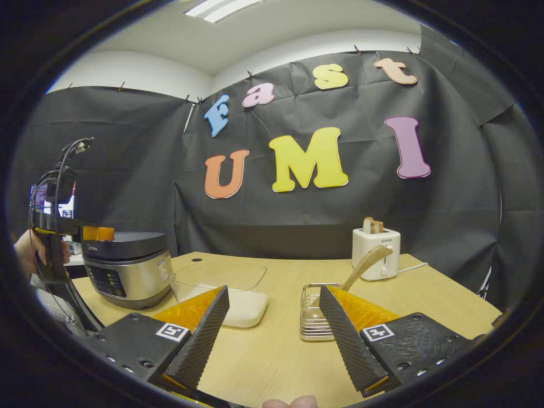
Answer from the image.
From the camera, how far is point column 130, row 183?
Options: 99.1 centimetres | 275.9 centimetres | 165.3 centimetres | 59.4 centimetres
99.1 centimetres
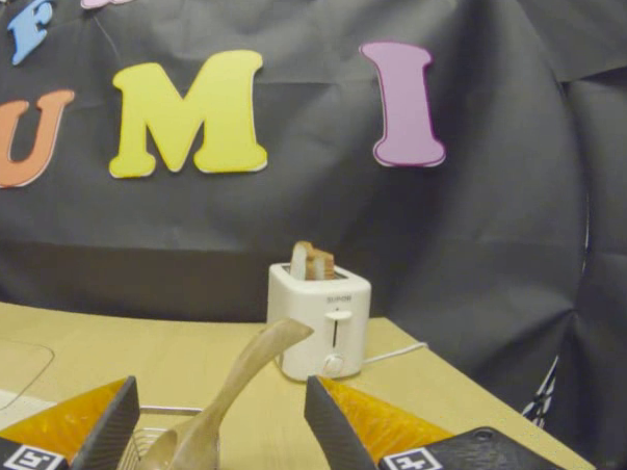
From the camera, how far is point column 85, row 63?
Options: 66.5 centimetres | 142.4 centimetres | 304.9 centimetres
66.5 centimetres
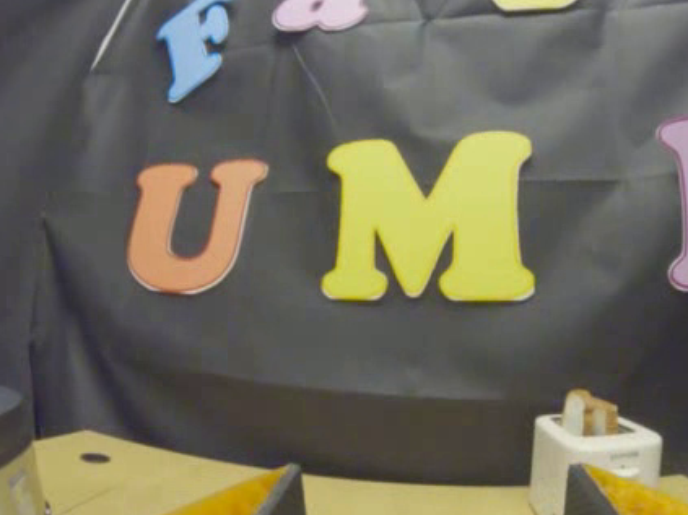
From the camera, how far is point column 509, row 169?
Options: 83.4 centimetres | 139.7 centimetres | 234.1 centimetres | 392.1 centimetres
83.4 centimetres
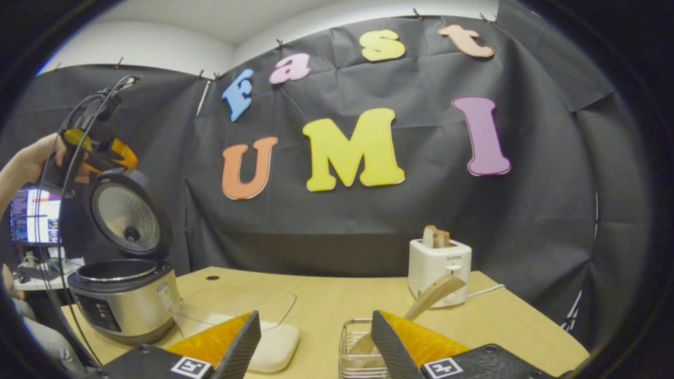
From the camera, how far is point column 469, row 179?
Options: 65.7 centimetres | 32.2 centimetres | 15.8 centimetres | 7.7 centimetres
65.7 centimetres
